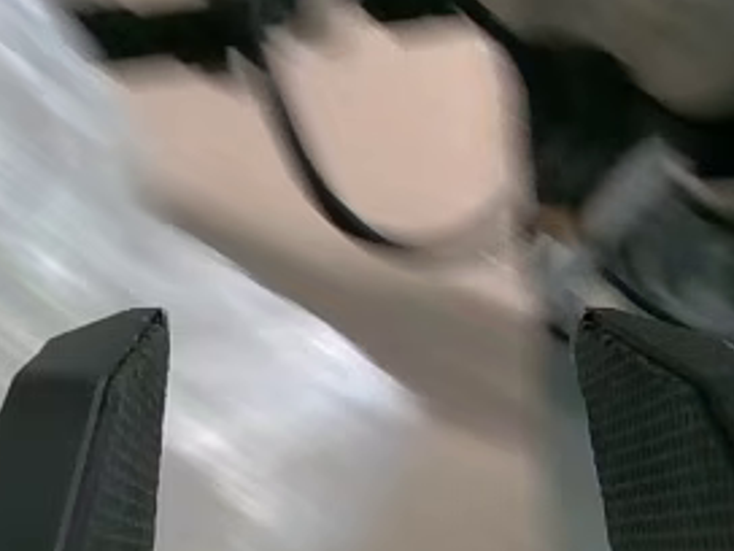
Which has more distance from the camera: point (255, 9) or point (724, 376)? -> point (255, 9)
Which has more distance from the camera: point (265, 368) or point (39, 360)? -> point (265, 368)
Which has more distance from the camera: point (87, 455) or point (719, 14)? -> point (719, 14)
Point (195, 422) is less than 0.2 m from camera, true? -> no
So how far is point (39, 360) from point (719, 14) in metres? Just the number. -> 0.261
